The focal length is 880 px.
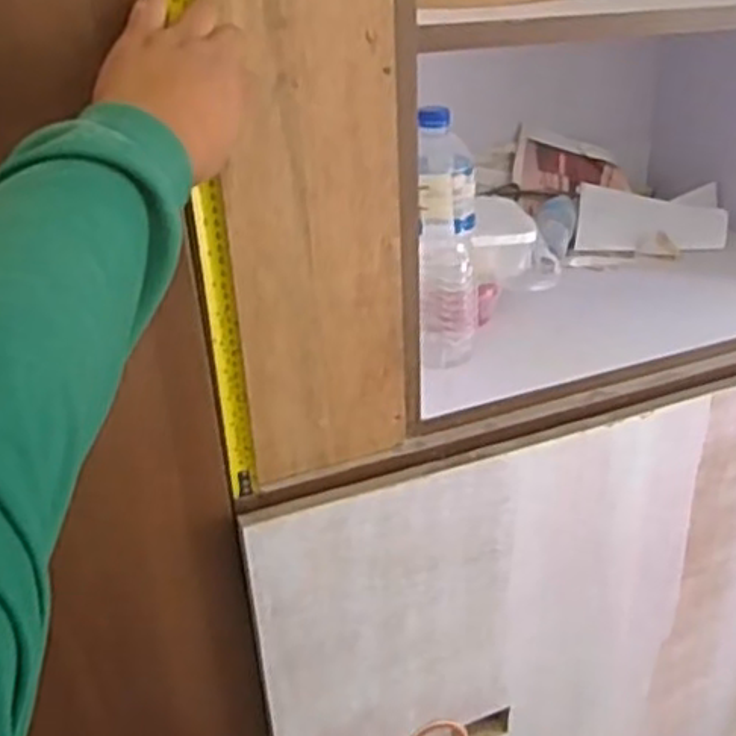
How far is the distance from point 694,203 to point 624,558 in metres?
0.565

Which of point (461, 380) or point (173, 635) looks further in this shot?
point (461, 380)

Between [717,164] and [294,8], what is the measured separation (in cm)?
90.0

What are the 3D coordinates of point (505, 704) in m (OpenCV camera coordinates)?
(0.165, 0.403, 1.018)

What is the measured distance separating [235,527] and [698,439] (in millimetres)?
519

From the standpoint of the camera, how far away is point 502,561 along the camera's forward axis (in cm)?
90.8

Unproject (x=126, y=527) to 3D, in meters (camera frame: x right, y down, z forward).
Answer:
(-0.195, 0.133, 0.740)

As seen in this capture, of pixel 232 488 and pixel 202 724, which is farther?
pixel 202 724

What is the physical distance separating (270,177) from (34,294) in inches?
13.90

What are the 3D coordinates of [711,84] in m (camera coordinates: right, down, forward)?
(0.515, -0.422, 1.282)

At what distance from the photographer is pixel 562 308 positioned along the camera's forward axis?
1.067 meters

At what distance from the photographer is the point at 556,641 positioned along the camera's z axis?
997mm

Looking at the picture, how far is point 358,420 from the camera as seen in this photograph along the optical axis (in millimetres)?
827

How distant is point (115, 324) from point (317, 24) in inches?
13.03

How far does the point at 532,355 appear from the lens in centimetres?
97.8

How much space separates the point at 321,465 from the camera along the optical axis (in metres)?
0.832

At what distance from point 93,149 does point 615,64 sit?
1.094 meters

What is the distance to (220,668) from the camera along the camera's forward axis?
0.856m

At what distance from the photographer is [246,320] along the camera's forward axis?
0.726 m

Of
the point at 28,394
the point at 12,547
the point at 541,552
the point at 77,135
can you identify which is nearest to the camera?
the point at 12,547

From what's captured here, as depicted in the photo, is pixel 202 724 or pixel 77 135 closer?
pixel 77 135

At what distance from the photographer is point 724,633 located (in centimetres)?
114.5

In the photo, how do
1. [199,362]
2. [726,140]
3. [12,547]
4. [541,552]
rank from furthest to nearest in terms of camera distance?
[726,140]
[541,552]
[199,362]
[12,547]
